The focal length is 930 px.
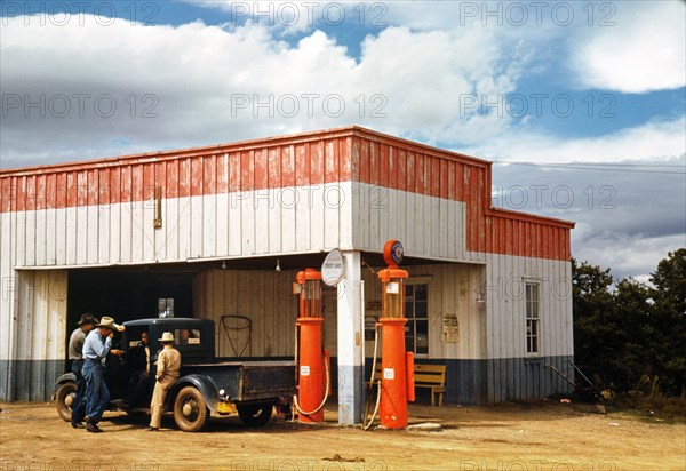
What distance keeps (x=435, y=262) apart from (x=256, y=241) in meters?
4.82

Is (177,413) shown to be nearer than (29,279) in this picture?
Yes

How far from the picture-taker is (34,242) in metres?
22.3

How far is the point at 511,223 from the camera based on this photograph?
22734 millimetres

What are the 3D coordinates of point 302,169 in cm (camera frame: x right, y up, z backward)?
(-79, 127, -1808)

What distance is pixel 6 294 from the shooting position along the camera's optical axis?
22.4 meters

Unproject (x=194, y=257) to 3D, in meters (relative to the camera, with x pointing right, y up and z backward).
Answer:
(-3.08, -0.46, -19.45)

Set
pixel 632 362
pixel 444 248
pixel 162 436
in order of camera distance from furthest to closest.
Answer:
pixel 632 362, pixel 444 248, pixel 162 436

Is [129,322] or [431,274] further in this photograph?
[431,274]

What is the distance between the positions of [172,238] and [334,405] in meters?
5.12

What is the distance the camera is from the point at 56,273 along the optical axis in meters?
22.7

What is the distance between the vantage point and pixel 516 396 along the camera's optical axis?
2253cm

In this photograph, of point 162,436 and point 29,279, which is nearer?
point 162,436

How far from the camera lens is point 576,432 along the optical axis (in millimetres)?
17203

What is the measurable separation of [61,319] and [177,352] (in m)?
7.79

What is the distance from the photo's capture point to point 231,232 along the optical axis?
18938mm

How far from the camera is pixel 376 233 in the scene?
17.7 m

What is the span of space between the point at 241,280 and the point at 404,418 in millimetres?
8887

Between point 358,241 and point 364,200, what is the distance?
0.84m

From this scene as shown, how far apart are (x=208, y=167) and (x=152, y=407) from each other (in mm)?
5713

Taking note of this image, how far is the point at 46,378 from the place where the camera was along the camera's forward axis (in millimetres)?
22219

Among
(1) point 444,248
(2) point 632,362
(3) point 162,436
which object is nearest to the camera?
(3) point 162,436

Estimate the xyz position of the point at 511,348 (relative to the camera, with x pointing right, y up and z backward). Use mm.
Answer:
(4034, -2694, -22359)
